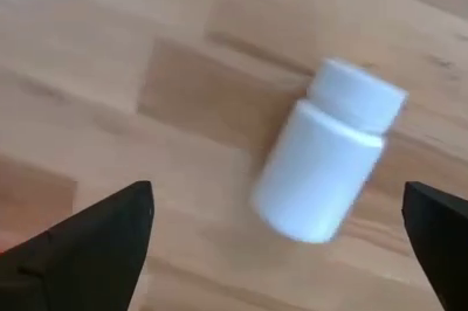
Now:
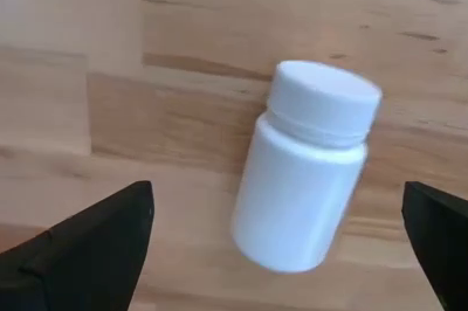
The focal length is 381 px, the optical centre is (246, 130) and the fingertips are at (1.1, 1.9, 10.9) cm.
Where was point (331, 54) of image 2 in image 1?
[365, 62]
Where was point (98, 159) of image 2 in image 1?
[140, 119]
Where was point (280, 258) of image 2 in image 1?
[298, 226]
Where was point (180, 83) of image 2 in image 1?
[234, 63]
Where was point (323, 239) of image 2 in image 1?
[336, 216]
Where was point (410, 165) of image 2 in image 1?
[412, 174]
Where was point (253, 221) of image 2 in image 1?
[278, 189]
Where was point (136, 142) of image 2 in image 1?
[179, 109]
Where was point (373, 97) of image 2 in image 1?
[400, 96]
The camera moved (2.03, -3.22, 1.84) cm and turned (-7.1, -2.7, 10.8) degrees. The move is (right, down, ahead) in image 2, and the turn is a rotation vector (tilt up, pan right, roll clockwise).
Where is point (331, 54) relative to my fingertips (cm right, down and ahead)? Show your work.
In image 1: (365, 62)
Lens distortion: small
Corrected for the turn = (365, 62) rotated by (7.1, 2.7, -10.8) degrees = (369, -14)
Disparity in y = -14 - 54 = -68 px
Pixels from centre = -14 - 130 = -144 px
Depth = (focal length × move down - pixels from centre × move ahead) / disparity = (381 × (-3.22) - (-144) × 1.84) / (-68) = (-1226.82 - (-264.96)) / (-68) = -961.86 / (-68) = 14.1 cm
Right of the camera = (x - centre x) × depth / focal length = (331 - 246) × 14.1 / 381 = 3.1 cm
Down from the camera = (y - centre y) × depth / focal length = (54 - 130) × 14.1 / 381 = -2.8 cm
Offset = (right, down, depth) - fingertips = (3.1, -2.8, 14.1) - (1.1, 1.9, 10.9) = (2.0, -4.7, 3.2) cm
Is that point where the fingertips would close? no
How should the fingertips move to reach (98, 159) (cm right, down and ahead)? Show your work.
In image 1: (140, 119)
Lens distortion: small
Corrected for the turn = (140, 119) rotated by (7.1, 2.7, -10.8) degrees = (154, 90)
Disparity in y = 90 - 159 = -69 px
Pixels from centre = 90 - 130 = -40 px
Depth = (focal length × move down - pixels from centre × move ahead) / disparity = (381 × (-3.22) - (-40) × 1.84) / (-69) = (-1226.82 - (-73.6)) / (-69) = -1153.22 / (-69) = 16.7 cm
Right of the camera = (x - centre x) × depth / focal length = (98 - 246) × 16.7 / 381 = -6.5 cm
Down from the camera = (y - centre y) × depth / focal length = (159 - 130) × 16.7 / 381 = 1.3 cm
Offset = (right, down, depth) - fingertips = (-6.5, 1.3, 16.7) - (1.1, 1.9, 10.9) = (-7.6, -0.6, 5.8) cm
Is that point where the fingertips would close? no
